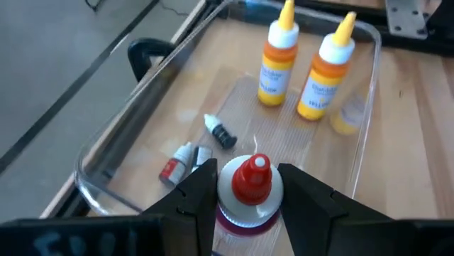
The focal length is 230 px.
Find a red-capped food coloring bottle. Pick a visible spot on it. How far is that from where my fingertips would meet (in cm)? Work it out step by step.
Where the fingertips would meet: pixel (250, 171), depth ≈ 11.0 cm
Red-capped food coloring bottle: pixel (250, 180), depth ≈ 7.9 cm
Ahead = object depth - fingertip depth = 7.9 - 11.0 = -3.1 cm
Right of the fingertips ≈ -0.3 cm
Down from the fingertips ≈ -0.2 cm
Straight-line distance = √(ahead² + right² + down²) = √((-3.1)² + (-0.3)² + (-0.2)²) = 3.1 cm
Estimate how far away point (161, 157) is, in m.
0.236
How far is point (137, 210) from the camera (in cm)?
20.4
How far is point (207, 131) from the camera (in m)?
0.254
